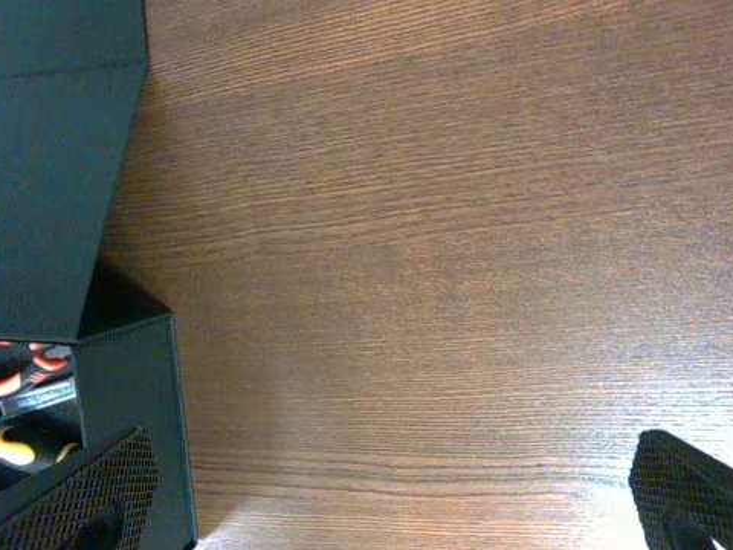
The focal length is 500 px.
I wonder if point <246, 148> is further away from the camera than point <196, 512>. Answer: No.
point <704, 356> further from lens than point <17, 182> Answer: No.
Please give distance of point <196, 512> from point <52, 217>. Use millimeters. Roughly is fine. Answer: roughly 231 mm
